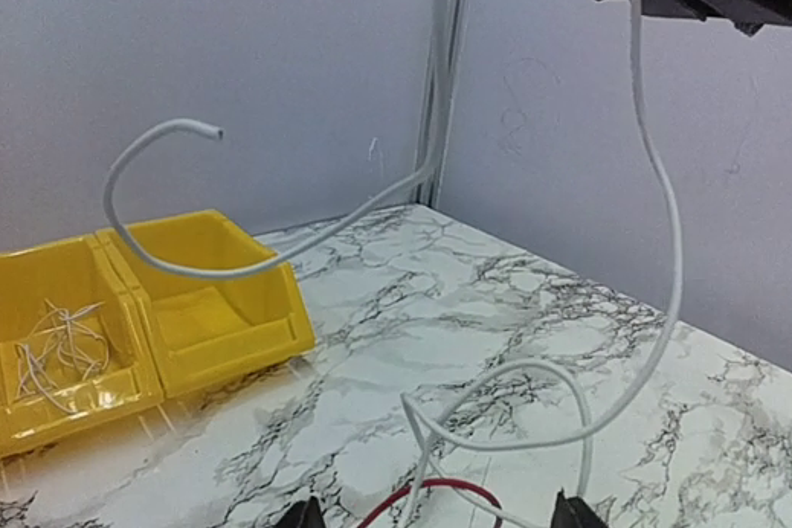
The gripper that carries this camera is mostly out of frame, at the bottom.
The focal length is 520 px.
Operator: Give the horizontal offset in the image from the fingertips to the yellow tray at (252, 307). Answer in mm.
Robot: left: 155 mm
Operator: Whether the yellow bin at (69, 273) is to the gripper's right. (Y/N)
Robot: N
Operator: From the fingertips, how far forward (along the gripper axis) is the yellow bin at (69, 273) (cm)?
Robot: ~25.7 cm
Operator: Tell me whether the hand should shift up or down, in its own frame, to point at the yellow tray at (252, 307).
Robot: down
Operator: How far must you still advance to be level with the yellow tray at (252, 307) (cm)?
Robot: ~30.0 cm
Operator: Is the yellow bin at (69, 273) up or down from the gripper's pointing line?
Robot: down
